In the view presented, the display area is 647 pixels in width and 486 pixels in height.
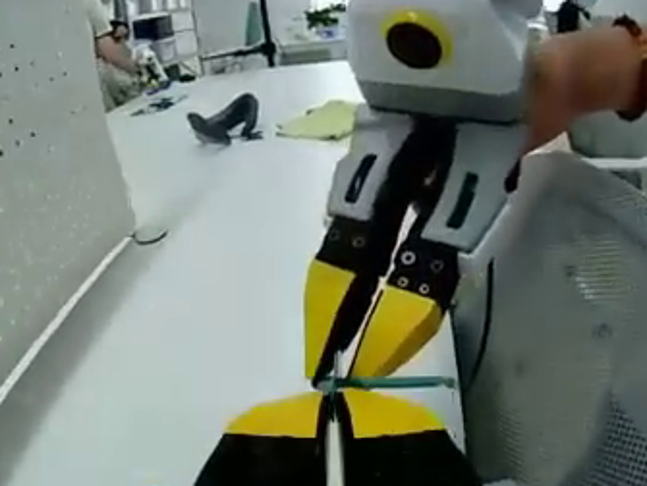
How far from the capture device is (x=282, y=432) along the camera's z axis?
0.279ft

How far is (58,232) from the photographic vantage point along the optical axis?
16.12 inches

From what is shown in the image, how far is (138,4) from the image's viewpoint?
3.169 metres

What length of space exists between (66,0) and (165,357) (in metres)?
0.435

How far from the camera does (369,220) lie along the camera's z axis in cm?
16.6

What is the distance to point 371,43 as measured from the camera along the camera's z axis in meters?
0.145

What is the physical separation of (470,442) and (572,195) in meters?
0.196

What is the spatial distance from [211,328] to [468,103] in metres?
0.325

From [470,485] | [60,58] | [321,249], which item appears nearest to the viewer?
[470,485]

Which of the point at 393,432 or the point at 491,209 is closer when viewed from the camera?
the point at 393,432

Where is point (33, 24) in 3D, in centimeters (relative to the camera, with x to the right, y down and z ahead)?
(-32.7, -23.4, 32.1)

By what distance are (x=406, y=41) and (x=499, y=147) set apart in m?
0.057

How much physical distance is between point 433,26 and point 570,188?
18.2 cm

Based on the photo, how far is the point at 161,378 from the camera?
335 mm

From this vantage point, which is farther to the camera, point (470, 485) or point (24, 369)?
point (24, 369)

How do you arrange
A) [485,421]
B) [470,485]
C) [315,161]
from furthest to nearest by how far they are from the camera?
1. [315,161]
2. [485,421]
3. [470,485]

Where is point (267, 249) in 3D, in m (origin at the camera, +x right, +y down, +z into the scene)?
(-0.069, 0.009, 0.503)

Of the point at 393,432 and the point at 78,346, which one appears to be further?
the point at 78,346

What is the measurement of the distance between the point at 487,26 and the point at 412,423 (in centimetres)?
12.8

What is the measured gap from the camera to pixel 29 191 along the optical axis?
1.175ft

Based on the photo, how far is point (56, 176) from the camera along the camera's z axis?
40.0 cm

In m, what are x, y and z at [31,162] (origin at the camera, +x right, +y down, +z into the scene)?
(-0.320, -0.079, 0.358)

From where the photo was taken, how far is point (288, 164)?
73.3 cm
